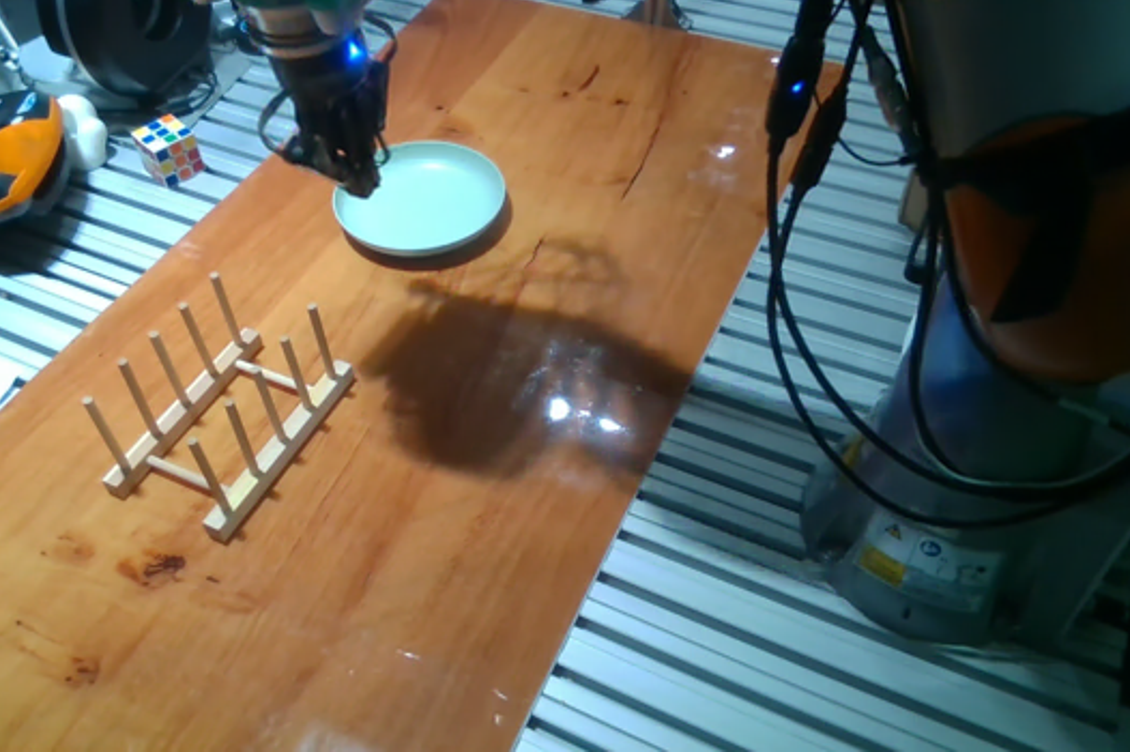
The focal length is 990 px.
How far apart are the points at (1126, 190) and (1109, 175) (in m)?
0.010
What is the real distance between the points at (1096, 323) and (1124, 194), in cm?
6.2
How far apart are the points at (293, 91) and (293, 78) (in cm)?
1.4
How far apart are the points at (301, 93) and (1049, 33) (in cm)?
51.2
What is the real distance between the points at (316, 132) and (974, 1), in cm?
49.4
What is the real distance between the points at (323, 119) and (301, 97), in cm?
2.8
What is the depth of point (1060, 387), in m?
0.498
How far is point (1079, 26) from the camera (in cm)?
43.3
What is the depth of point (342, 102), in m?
0.796
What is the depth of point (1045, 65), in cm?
44.5
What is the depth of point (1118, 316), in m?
0.468
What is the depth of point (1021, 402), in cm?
52.0
